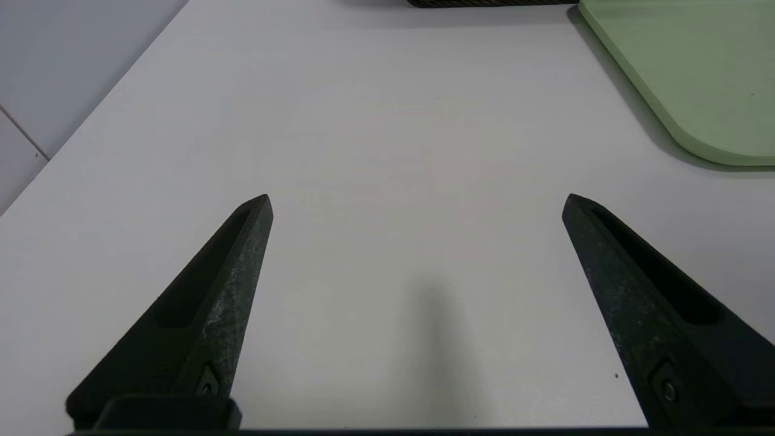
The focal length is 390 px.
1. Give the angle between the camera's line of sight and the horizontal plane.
51°
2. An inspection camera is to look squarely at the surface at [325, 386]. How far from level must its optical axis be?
90°
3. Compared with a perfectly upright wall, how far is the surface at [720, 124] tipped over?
89°
